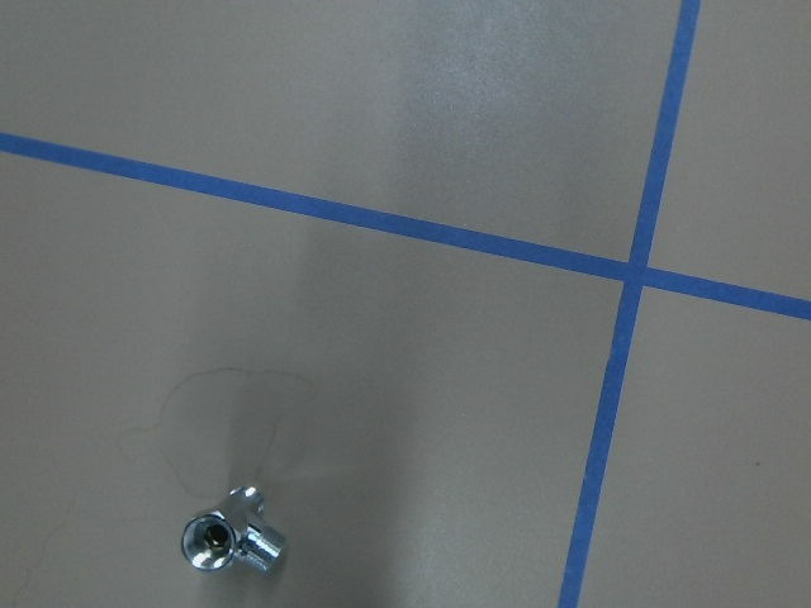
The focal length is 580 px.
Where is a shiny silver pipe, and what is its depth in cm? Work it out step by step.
Position in the image: (229, 532)
Edge pixels: (191, 562), (264, 523)
Apparent size = sqrt((264 - 191)^2 + (562 - 523)^2) = 83 px
Real size: about 3.9 cm
Distance = focal length * real size / apparent size = 580 * 3.9 / 83 = 27.3 cm
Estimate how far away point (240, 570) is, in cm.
31.3
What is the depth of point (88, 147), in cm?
32.2
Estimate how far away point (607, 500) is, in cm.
31.1
